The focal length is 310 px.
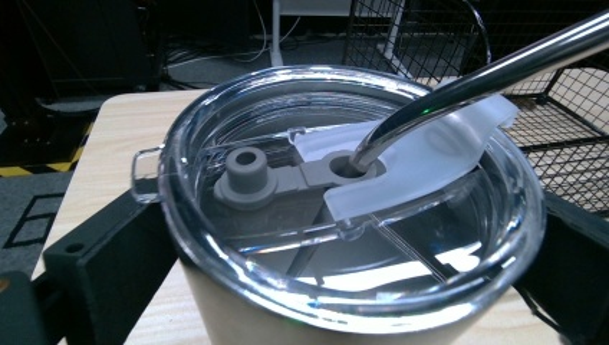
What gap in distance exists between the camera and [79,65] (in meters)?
1.361

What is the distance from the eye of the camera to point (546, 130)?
0.397m

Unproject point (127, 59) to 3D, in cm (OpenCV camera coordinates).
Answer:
(-81.6, -52.0, 142.2)

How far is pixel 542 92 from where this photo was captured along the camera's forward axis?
457 mm

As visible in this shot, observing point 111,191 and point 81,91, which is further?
point 81,91

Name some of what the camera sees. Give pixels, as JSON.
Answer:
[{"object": "metal straw", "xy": [476, 75]}, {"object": "lid", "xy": [345, 189]}]

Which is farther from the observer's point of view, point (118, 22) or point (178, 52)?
point (178, 52)

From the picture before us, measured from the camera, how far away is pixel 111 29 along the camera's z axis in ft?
4.337

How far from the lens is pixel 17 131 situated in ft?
4.016

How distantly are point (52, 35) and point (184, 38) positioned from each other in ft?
2.997

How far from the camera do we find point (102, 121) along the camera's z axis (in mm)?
347

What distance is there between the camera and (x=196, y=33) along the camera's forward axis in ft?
5.943

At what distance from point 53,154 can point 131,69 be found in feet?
1.701

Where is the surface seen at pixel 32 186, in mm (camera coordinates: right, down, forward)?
(-946, 46, 1074)

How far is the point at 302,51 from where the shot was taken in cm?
203.0

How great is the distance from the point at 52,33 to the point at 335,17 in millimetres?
1558

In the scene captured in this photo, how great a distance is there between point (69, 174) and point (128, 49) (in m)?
0.629

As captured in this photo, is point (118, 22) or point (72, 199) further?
point (118, 22)
